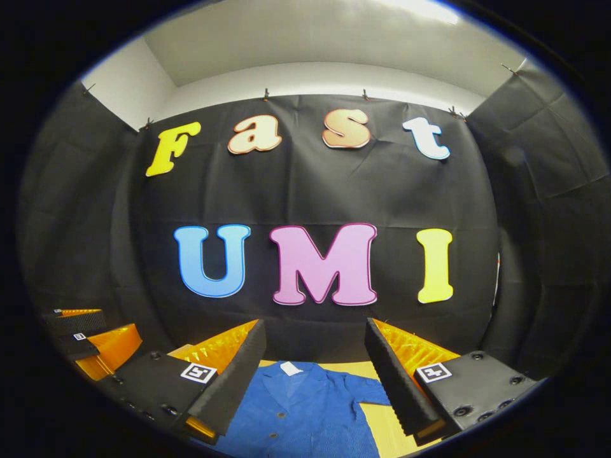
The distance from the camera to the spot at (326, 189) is 29 inches.
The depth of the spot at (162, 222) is 29 inches.
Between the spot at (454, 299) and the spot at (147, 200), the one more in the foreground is the spot at (454, 299).
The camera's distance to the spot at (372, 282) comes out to 26 inches.
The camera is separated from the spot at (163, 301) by 27 inches.
